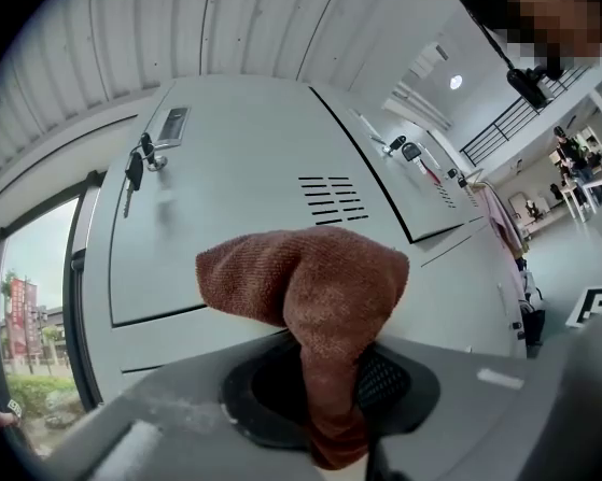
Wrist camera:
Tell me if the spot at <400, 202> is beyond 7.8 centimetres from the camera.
yes
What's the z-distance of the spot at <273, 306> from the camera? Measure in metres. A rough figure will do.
From the viewpoint of this photo, the spot at <273, 306> is 0.08 metres away.
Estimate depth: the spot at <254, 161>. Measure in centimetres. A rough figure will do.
From the viewpoint of this photo, the spot at <254, 161> is 16 centimetres away.
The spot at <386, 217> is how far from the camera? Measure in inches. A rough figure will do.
Seen from the camera, the spot at <386, 217> lies at a depth of 7 inches.
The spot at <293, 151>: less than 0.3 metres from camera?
yes
